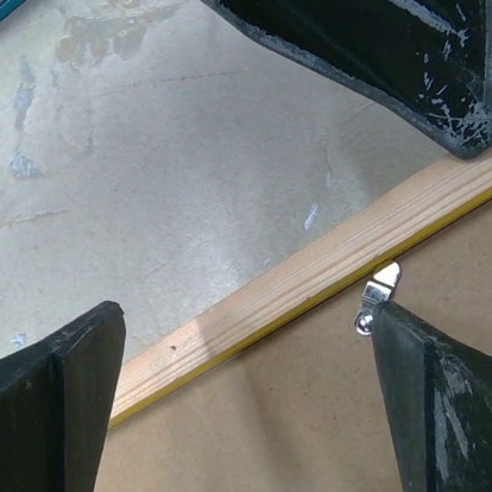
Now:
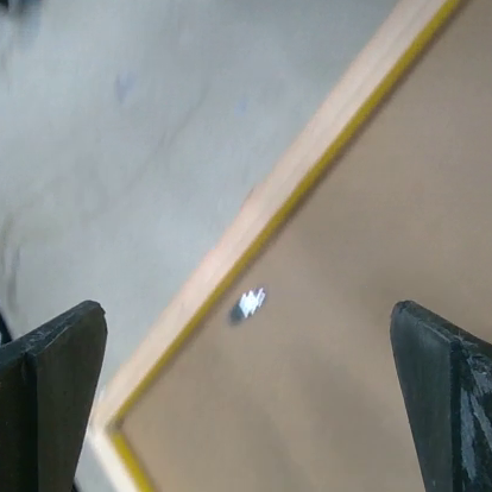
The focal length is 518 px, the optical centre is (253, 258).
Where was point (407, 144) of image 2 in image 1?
[116, 486]
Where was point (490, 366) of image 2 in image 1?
on the gripper
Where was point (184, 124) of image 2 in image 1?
out of view
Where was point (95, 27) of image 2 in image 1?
out of view
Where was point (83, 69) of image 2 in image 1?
out of view
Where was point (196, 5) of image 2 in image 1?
[20, 211]
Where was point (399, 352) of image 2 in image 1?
on the gripper
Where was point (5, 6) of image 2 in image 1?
out of view
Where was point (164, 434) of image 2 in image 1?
out of view
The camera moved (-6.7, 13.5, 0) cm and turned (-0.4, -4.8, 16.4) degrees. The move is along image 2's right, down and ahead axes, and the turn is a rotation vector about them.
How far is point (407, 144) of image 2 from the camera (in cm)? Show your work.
In image 1: (116, 486)
Lens distortion: small
With the camera's turn undone = (116, 486) rotated by (0.4, 4.8, -16.4) degrees = (229, 502)
Disparity in y = 502 − 144 = 358 px
Pixels from centre = 502 − 258 = 244 px
Depth = (focal length × move down − pixels from centre × move ahead) / disparity = (518 × 13.5 − 244 × 0) / 358 = (6993 − 0) / 358 = 6993 / 358 = 19.5 cm
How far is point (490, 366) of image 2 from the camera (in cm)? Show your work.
In image 1: it moves with the camera, so can't triangulate
Depth by eye ≈ 9.4 cm
